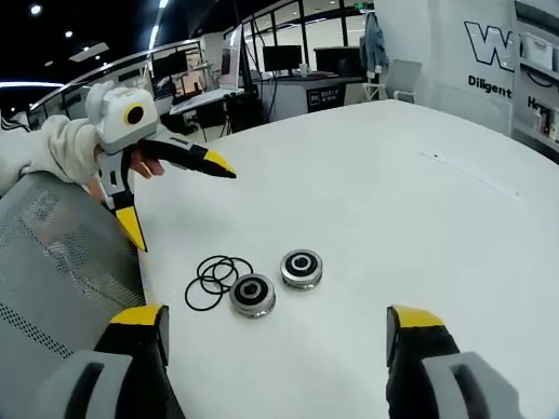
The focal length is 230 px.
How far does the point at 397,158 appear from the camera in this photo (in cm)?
42.2

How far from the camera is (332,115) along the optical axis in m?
0.738

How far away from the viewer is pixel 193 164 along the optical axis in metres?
0.270

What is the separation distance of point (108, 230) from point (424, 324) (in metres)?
0.373

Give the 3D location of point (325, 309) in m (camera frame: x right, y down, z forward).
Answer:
(0.043, 0.091, 0.192)

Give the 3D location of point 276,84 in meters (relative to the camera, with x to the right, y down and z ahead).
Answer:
(-0.025, -1.302, 2.142)

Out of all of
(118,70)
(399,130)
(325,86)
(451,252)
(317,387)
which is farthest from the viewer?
(118,70)

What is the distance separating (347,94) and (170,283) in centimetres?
244.1

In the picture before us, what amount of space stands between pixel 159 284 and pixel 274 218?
17.1 cm

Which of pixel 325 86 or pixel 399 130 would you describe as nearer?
pixel 399 130

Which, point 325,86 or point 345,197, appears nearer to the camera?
point 345,197

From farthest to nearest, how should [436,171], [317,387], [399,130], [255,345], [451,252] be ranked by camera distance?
1. [399,130]
2. [436,171]
3. [451,252]
4. [255,345]
5. [317,387]

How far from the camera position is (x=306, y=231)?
0.920ft

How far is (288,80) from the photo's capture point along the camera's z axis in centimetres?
203.8

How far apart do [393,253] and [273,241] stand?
0.466 ft

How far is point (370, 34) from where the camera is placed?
1673 mm

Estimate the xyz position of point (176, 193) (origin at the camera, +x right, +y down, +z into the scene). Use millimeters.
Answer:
(-191, -28, 396)

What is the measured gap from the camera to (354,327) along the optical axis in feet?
0.566

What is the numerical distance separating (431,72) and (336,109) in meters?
1.711

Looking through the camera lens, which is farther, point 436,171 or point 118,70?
point 118,70

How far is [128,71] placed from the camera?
352.3cm

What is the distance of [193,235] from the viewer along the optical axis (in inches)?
11.65

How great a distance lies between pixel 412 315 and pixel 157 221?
35.6 centimetres
